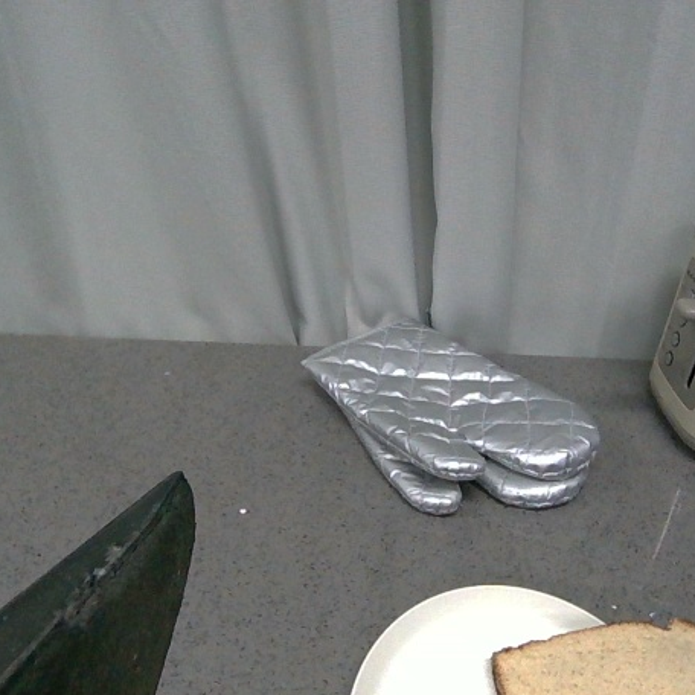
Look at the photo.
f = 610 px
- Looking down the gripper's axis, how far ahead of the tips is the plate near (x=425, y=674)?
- 0.15 metres forward.
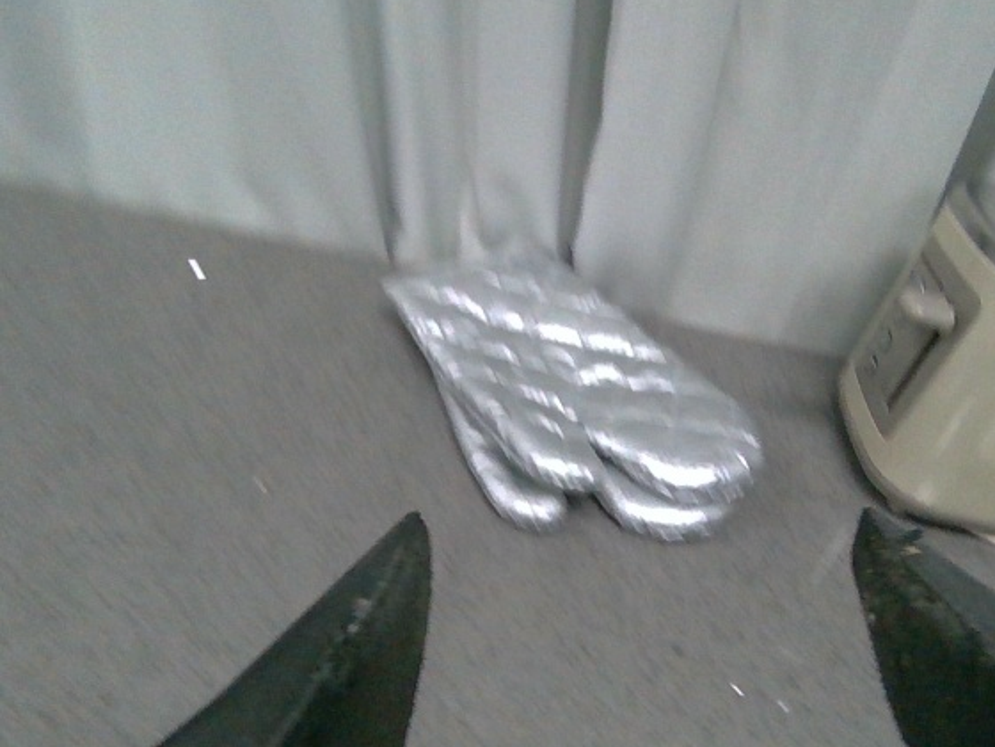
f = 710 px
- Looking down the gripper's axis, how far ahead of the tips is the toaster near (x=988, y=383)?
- 0.28 metres forward.
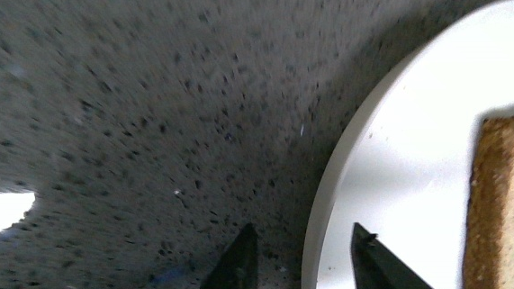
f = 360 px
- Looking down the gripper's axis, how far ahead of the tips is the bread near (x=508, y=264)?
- 0.03 metres forward.
